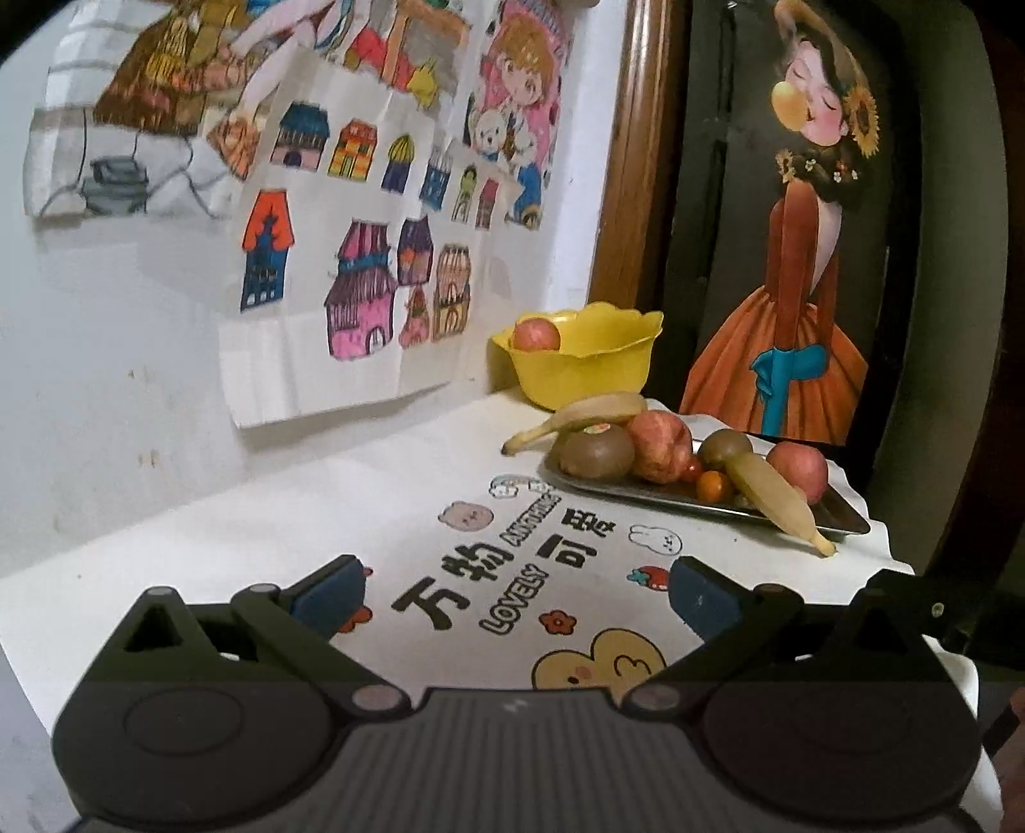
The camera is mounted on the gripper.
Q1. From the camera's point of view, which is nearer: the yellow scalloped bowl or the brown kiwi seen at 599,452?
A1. the brown kiwi

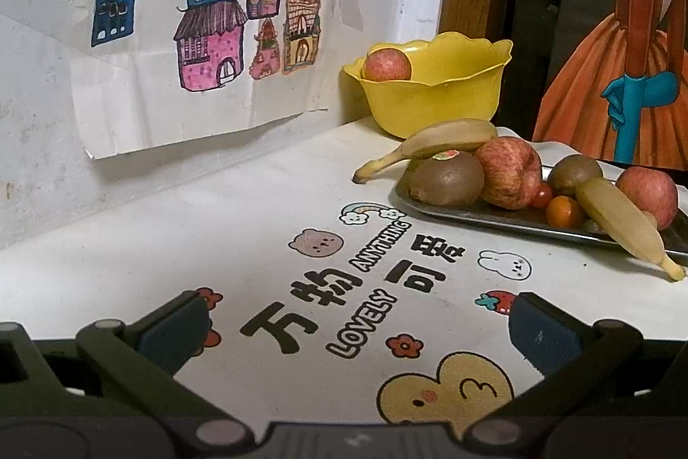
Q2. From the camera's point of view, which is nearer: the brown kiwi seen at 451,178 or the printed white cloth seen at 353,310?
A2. the printed white cloth

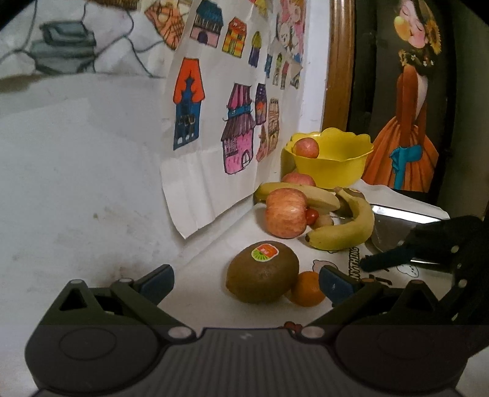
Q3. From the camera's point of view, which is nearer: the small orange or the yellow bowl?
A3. the small orange

